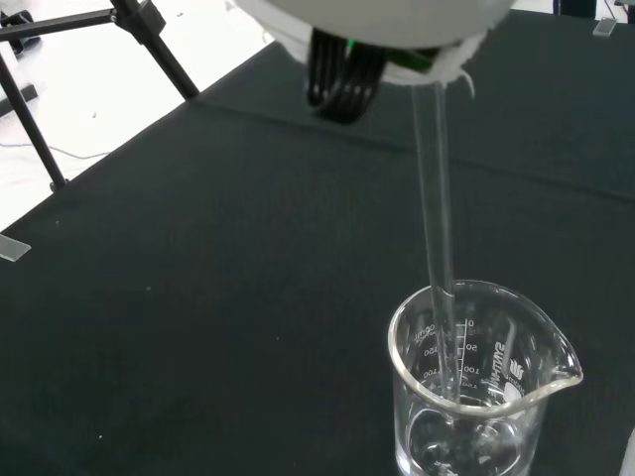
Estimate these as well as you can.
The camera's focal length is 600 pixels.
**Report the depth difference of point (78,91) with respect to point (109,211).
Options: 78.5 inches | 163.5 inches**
78.5 inches

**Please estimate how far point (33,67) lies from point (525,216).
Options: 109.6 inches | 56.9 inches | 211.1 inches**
109.6 inches

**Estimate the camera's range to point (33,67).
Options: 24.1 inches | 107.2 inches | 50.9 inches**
107.2 inches

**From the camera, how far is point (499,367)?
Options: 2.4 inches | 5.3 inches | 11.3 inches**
11.3 inches

